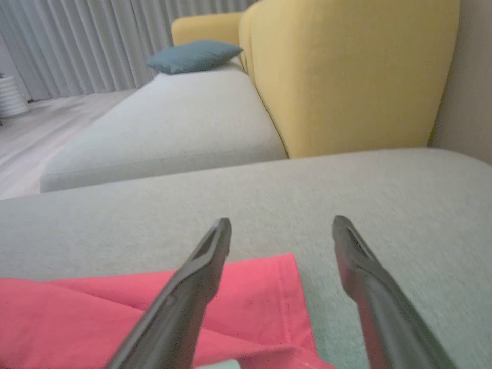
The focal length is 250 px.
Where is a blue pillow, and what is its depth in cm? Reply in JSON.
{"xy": [199, 55], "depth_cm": 145.6}
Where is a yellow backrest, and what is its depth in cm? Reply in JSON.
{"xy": [349, 60], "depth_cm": 43.4}
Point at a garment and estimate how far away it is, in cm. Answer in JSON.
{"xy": [30, 324], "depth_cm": 15.9}
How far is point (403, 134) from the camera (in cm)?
53.0
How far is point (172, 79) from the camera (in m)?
1.276
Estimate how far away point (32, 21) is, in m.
2.645
